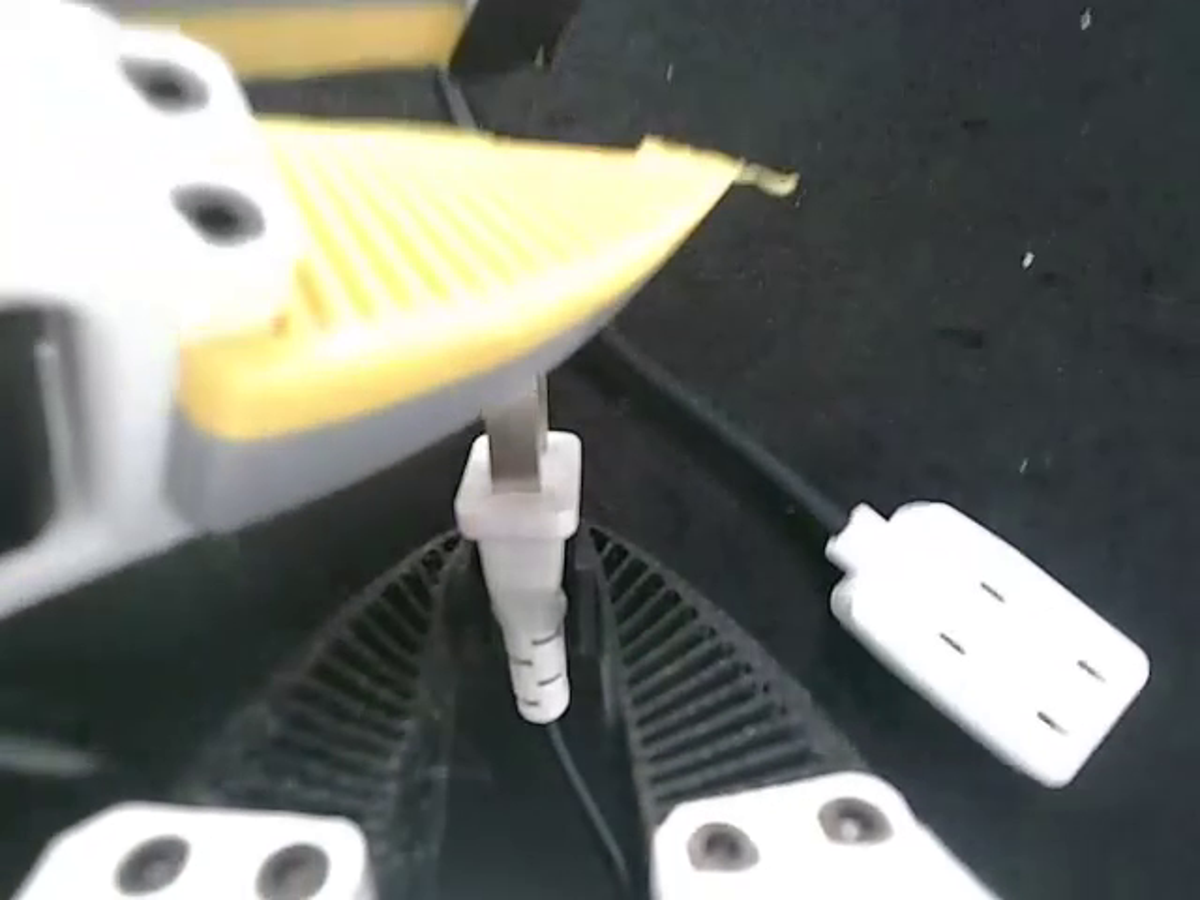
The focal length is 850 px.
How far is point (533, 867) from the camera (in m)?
0.157
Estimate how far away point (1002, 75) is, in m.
0.193
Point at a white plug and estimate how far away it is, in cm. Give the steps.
Position in the image: (985, 636)
Edges: (923, 694), (1029, 561)
Span in the image = sqrt((1029 - 923)^2 + (694 - 561)^2) = 170 px
Actual span ≈ 3.0 cm
Distance = focal length * actual span / span in the image = 850 * 3.0 / 170 = 15.0 cm
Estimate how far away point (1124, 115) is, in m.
0.193
